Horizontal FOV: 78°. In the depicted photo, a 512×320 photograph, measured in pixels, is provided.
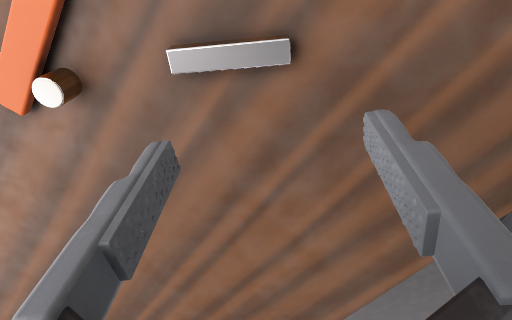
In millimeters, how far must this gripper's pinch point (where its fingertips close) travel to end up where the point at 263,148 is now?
166

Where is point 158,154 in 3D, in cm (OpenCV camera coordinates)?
(-3.9, -0.2, 12.5)

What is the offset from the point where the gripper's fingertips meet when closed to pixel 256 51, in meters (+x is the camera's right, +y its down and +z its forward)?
(-0.004, -0.075, 0.103)

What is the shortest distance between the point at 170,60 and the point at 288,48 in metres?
0.092

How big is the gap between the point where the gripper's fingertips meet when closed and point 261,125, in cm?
15.5

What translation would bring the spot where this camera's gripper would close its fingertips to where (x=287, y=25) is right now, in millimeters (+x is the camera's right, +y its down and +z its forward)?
(20, -96, 107)

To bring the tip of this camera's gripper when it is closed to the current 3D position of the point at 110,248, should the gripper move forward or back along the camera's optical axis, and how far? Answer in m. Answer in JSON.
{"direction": "back", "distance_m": 0.049}

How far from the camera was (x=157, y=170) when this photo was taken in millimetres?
120

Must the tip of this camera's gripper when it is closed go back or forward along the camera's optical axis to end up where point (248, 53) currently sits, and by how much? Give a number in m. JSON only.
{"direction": "forward", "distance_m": 0.104}

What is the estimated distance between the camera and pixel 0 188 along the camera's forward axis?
0.348m

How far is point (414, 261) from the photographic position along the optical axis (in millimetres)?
367

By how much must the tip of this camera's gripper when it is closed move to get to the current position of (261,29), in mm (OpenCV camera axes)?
(0, -94, 110)

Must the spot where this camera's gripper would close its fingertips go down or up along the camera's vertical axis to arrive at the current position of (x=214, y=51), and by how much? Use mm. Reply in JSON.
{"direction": "up", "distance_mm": 75}

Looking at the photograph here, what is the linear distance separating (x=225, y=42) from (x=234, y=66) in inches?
0.74

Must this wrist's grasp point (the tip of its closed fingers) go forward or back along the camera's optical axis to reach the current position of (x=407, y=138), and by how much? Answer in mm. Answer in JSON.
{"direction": "back", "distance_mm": 32}

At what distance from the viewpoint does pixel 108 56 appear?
0.863 feet

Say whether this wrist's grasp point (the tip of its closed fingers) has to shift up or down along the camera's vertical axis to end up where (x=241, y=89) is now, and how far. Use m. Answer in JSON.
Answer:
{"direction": "up", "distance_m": 0.053}

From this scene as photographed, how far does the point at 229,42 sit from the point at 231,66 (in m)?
0.018

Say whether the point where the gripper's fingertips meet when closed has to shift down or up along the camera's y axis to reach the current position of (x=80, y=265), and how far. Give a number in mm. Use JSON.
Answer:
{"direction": "down", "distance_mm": 34}

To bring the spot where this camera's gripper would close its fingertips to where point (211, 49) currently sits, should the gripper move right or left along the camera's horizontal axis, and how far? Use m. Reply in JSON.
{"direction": "left", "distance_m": 0.038}
